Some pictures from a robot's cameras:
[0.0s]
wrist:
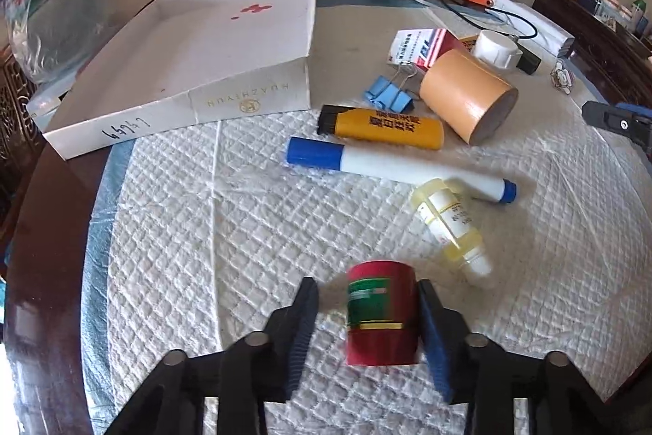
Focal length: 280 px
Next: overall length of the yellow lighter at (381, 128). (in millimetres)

close to 70 millimeters

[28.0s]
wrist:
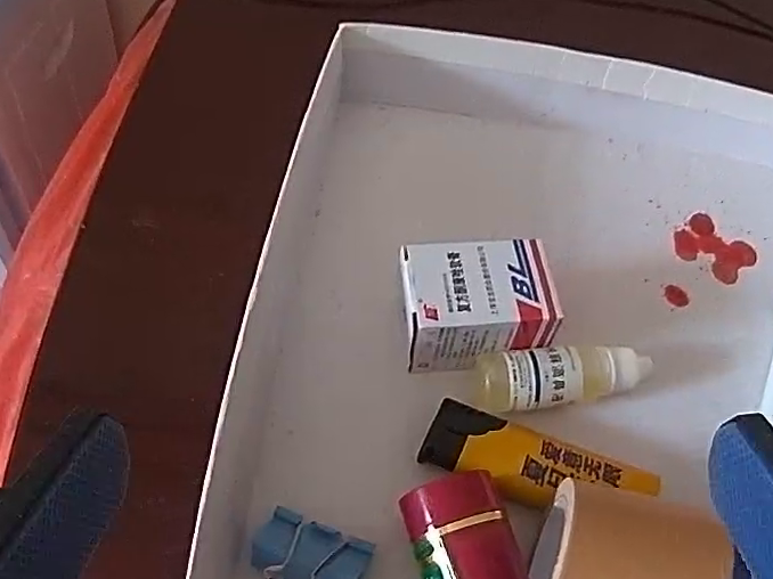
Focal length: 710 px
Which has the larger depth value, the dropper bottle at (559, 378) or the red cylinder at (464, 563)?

The dropper bottle lies farther out.

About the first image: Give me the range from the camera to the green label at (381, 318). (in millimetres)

The depth is 96 millimeters.

